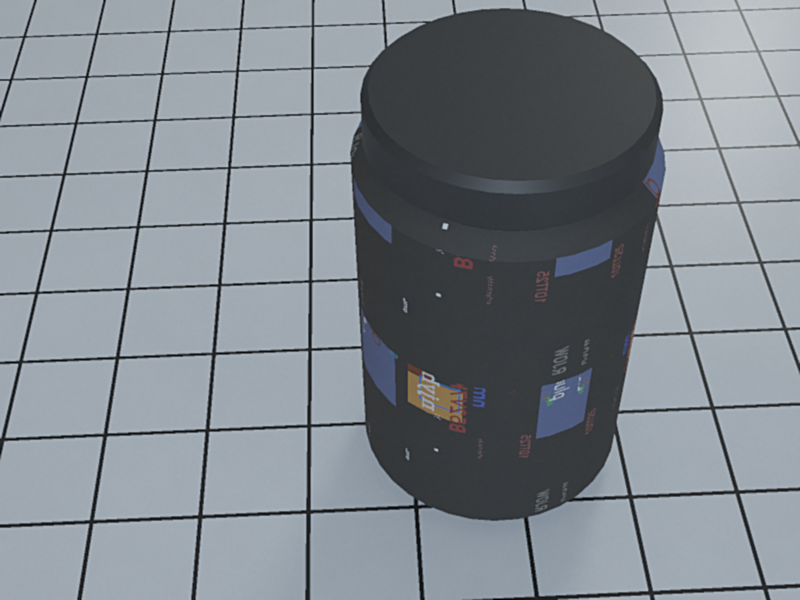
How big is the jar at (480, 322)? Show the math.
True span ≈ 14.6 cm
Opposite edges: (448, 513), (533, 10)
Span in pixels = √((533 - 448)² + (513 - 10)²) = 510 px
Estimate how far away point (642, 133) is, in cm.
27.1
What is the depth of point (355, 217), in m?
0.303
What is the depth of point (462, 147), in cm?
26.8
